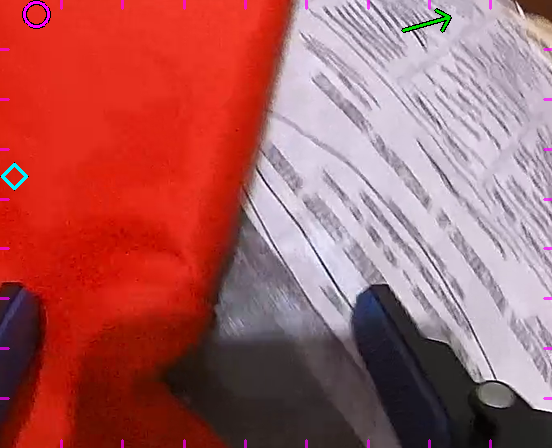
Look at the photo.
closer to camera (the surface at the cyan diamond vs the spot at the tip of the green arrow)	The surface at the cyan diamond.
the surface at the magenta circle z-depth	0.135 meters.
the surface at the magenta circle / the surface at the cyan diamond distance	0.057 meters.
